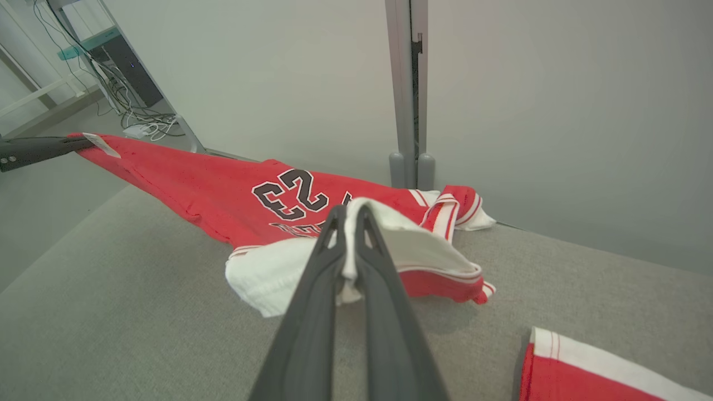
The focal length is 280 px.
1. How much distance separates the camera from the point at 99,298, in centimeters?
35.3 cm
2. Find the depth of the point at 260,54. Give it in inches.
27.0 in
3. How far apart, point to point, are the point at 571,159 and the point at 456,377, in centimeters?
46.7 cm
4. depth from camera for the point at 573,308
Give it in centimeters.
26.0 cm
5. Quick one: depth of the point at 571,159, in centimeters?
49.2 cm
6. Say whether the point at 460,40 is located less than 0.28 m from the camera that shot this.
no
